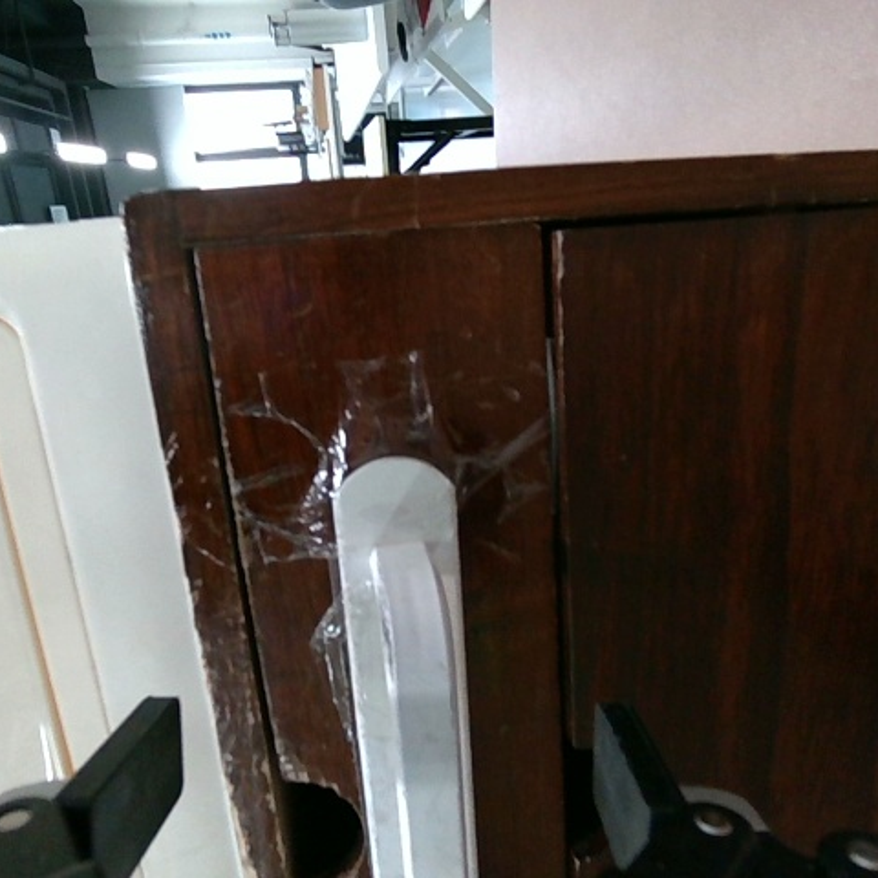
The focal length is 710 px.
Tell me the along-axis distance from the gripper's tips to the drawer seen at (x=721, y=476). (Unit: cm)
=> 3.2 cm
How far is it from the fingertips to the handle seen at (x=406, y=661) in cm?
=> 1.5 cm
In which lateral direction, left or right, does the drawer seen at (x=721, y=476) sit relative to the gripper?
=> Right
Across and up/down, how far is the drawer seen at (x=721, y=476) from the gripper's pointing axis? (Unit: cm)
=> 8.9 cm to the right; 4.0 cm up
